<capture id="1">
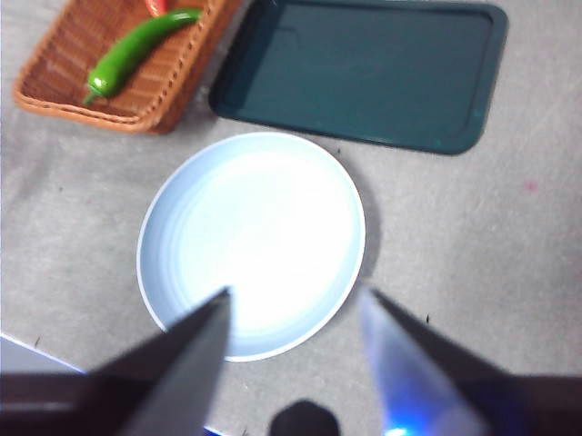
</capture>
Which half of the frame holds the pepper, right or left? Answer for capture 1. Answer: left
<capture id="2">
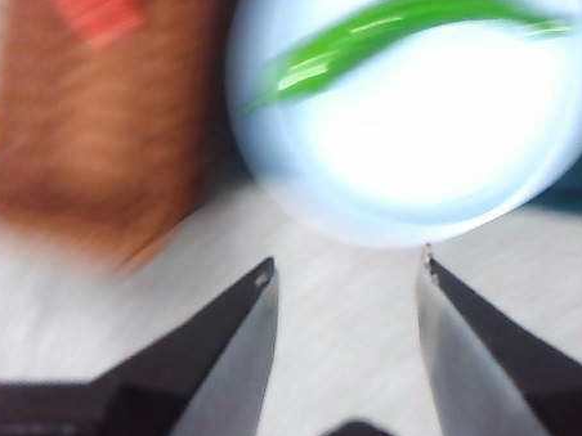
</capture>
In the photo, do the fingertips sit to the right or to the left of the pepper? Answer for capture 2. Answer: left
